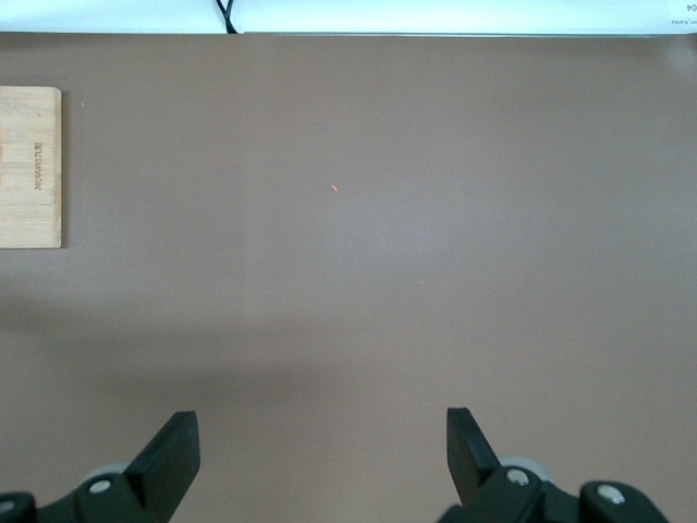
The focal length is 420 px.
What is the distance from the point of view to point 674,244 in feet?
2.188

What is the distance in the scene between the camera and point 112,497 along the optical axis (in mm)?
99

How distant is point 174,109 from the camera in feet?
2.111

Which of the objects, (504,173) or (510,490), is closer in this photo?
(510,490)

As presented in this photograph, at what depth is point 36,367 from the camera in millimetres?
633

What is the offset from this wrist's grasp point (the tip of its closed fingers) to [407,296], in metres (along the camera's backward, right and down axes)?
(-0.489, 0.098, -0.008)

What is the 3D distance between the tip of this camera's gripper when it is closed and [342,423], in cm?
51.9

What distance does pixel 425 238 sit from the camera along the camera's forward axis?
2.148 ft

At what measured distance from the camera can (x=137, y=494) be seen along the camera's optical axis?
0.111 m

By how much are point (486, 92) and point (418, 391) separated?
1.577ft

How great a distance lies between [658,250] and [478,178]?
312mm

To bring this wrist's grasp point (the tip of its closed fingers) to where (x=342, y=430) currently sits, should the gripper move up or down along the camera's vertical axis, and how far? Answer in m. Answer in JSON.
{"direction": "down", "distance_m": 0.199}

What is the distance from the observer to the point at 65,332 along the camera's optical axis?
0.635 metres

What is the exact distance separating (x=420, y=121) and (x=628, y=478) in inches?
25.71

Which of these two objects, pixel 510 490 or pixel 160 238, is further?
pixel 160 238

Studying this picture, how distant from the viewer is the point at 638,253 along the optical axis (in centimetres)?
66.5

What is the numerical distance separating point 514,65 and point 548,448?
0.606m

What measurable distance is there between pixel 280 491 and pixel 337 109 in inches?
23.47

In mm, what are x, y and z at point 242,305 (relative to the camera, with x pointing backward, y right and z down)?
(-644, -166, 65)

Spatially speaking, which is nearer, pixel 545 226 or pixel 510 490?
pixel 510 490

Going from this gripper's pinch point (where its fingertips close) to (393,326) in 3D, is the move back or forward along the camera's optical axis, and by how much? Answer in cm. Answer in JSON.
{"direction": "forward", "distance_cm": 48.8}

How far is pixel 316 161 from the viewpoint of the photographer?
0.650 metres

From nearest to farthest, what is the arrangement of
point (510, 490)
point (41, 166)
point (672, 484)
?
point (510, 490)
point (41, 166)
point (672, 484)

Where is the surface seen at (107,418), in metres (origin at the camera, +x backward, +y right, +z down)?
(-0.636, -0.372, 0.237)

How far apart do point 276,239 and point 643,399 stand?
63.3cm

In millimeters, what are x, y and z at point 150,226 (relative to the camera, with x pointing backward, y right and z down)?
(-641, -306, -57)

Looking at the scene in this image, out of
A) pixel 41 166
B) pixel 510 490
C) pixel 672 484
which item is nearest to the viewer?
pixel 510 490
